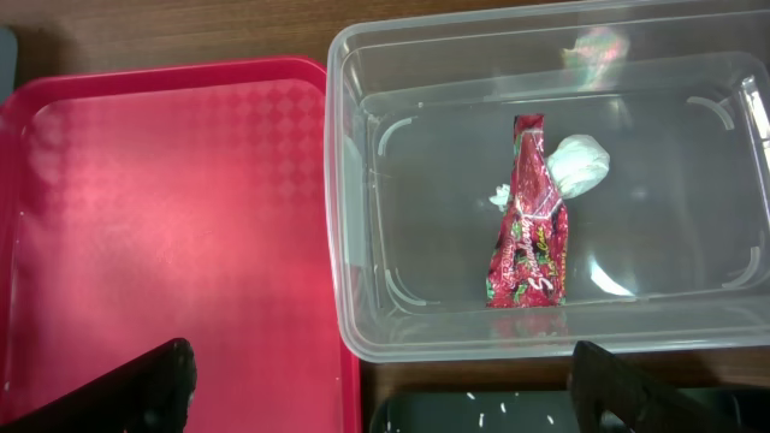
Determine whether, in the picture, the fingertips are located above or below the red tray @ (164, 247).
Below.
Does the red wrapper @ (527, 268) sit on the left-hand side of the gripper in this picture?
Nope.
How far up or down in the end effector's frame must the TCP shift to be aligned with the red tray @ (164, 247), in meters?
0.082 down
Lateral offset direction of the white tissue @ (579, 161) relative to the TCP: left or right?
right
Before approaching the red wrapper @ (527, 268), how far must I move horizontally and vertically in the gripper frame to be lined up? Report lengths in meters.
0.100 right, 0.075 down
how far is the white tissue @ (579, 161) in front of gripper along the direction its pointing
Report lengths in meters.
0.188
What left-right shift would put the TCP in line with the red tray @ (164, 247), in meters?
0.176 left
